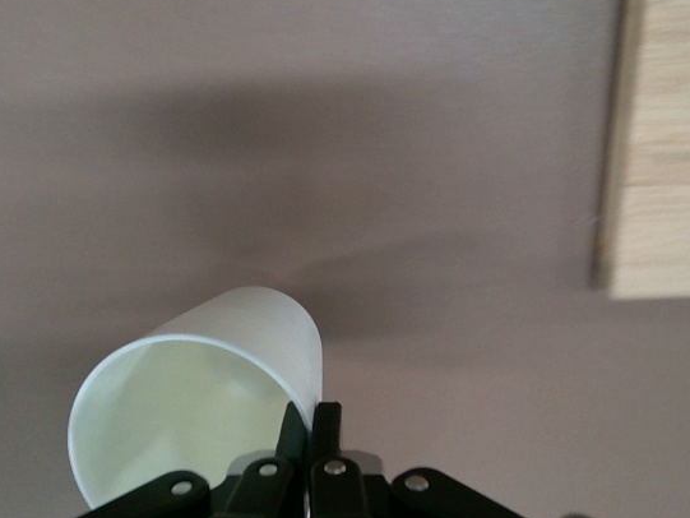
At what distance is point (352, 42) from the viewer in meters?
0.206

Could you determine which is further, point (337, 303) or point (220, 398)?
point (337, 303)

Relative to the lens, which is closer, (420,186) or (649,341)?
(420,186)

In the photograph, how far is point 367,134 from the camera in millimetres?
219

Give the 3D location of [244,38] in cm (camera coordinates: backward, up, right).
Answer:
(-20.6, 9.3, -4.3)

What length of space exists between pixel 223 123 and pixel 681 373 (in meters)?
0.265

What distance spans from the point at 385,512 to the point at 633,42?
0.199m

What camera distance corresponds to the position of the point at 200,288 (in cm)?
24.9

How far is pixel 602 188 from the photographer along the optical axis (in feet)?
0.736

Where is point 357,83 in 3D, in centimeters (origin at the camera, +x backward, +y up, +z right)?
(-21.2, 7.6, 0.6)

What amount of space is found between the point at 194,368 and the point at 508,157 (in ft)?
0.552

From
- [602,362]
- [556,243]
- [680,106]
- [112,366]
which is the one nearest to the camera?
[112,366]

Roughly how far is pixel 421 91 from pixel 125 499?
182mm

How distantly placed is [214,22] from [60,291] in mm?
155

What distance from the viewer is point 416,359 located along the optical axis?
0.260 metres

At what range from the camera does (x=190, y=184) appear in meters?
0.230

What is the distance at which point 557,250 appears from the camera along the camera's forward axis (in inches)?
9.31

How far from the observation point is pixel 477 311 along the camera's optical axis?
249 millimetres

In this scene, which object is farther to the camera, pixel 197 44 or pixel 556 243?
pixel 556 243

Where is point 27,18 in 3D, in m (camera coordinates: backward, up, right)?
(-0.206, 0.102, -0.135)

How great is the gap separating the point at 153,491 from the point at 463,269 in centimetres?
17.2

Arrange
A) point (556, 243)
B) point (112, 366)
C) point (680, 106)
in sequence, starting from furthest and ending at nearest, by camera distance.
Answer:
point (556, 243)
point (680, 106)
point (112, 366)

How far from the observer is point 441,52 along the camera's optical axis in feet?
0.676
